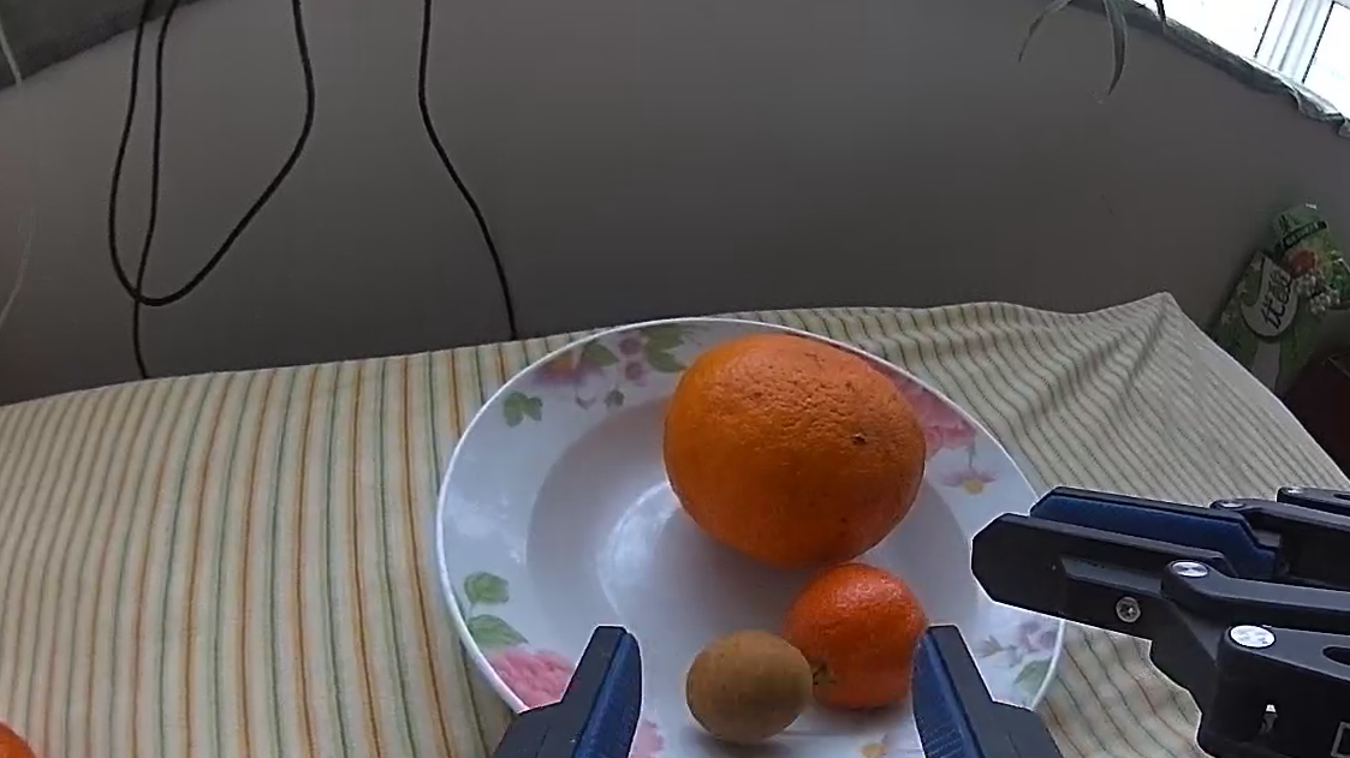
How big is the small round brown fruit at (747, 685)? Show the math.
True size ≈ 2.5 cm
Edge pixels: (708, 646), (787, 726)
Size in pixels = √((787 − 708)² + (726 − 646)²) = 112 px
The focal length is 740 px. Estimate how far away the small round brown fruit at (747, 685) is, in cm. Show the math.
Distance from the camera = focal length × true size / size in pixels = 740 × 2.5 / 112 = 16.5 cm
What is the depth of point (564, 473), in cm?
21.7
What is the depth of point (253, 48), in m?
0.252
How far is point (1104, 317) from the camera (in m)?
0.403
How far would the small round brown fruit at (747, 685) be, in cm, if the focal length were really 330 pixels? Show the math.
Distance from the camera = focal length × true size / size in pixels = 330 × 2.5 / 112 = 7.4 cm
